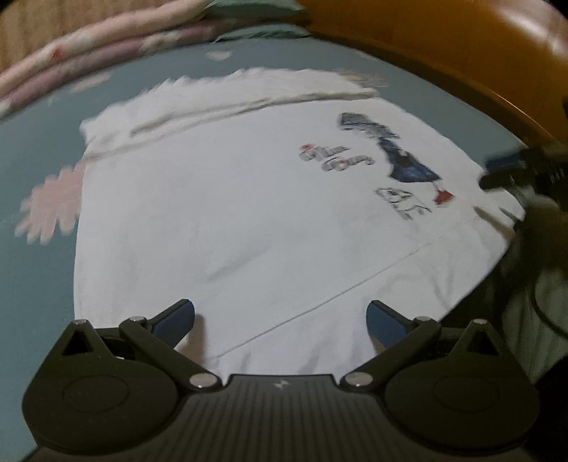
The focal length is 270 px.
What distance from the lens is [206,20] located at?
0.756m

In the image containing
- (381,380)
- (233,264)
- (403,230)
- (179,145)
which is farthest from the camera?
(179,145)

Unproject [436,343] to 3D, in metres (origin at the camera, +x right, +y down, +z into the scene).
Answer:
(0.057, 0.038, 0.081)

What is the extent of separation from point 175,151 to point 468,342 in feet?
0.950

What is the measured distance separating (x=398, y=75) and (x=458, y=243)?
617 mm

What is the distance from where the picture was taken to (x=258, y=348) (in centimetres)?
14.3

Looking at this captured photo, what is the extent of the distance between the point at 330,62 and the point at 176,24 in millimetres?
650

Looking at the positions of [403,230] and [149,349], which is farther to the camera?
[403,230]

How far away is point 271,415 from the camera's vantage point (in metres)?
0.049

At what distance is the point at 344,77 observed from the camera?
462 millimetres

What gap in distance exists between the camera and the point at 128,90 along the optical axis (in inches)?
16.56

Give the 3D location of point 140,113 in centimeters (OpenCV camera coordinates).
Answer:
(-20.9, -18.7, 32.0)

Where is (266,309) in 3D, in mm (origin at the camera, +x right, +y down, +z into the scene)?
(-10, 42, 159)

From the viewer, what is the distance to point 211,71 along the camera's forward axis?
0.466 m

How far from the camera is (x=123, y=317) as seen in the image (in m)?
0.143

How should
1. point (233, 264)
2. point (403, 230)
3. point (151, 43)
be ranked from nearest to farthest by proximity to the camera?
point (233, 264), point (403, 230), point (151, 43)

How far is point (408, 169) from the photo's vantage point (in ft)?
0.879

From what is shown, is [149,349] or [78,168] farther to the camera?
[78,168]

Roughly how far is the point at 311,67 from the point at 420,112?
0.924 ft

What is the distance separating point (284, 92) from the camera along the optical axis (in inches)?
13.98

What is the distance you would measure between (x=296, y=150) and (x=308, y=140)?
0.082 ft

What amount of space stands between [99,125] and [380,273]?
0.416 metres

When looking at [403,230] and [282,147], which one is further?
[282,147]
